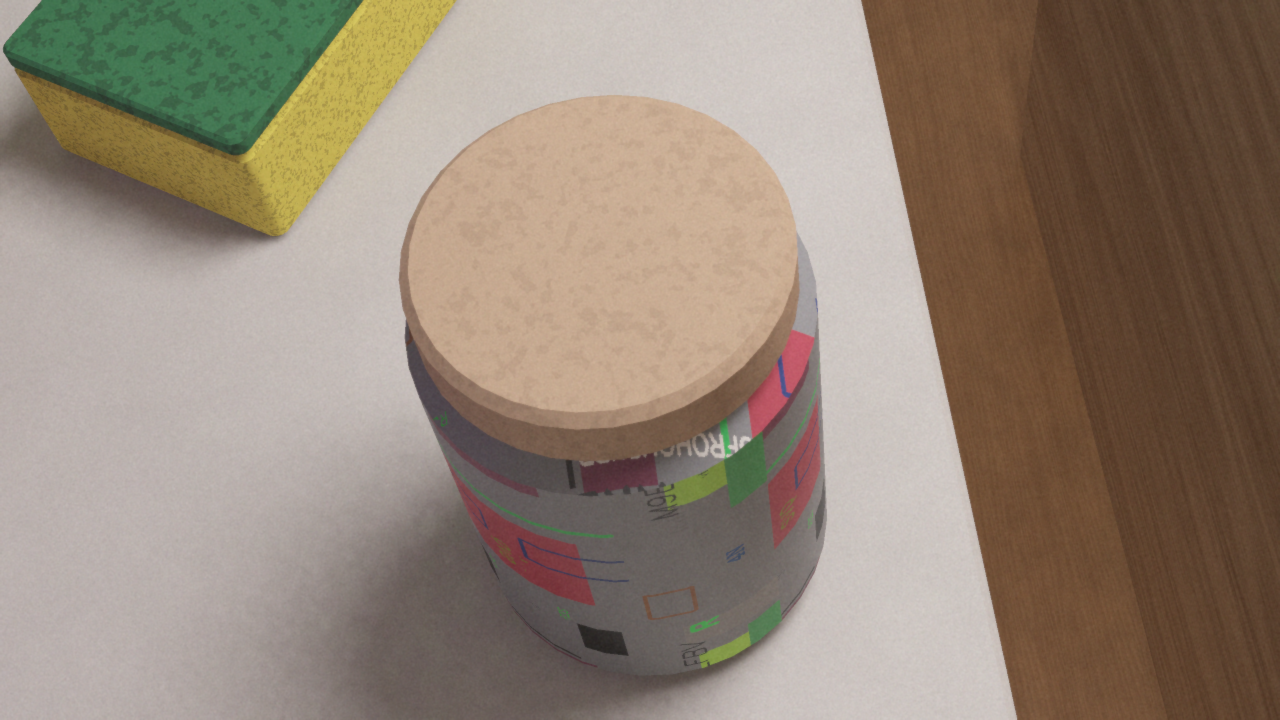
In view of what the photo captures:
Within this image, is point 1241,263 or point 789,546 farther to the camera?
point 1241,263

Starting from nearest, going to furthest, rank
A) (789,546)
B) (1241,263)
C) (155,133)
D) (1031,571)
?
(789,546)
(155,133)
(1241,263)
(1031,571)

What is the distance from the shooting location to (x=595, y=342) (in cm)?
29.8

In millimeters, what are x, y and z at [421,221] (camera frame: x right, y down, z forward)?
(-37, -24, 314)

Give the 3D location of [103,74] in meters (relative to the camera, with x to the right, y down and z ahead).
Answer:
(-0.126, -0.067, 0.432)

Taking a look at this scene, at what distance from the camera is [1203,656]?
1.199 m

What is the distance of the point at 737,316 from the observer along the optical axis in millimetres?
298

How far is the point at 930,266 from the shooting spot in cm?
155.1

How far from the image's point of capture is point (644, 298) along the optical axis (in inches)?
11.86

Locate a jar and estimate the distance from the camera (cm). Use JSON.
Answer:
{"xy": [624, 377], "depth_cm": 29.4}

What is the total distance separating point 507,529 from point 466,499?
0.014 metres

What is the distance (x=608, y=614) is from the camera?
0.351 m

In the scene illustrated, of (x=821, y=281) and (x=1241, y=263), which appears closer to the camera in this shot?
(x=821, y=281)

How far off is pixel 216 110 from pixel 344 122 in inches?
1.59

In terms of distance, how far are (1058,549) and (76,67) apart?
3.596ft

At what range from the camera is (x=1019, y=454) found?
145.3 cm

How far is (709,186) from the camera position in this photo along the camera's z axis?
31.1 centimetres

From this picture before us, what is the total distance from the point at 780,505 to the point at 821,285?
0.101 meters
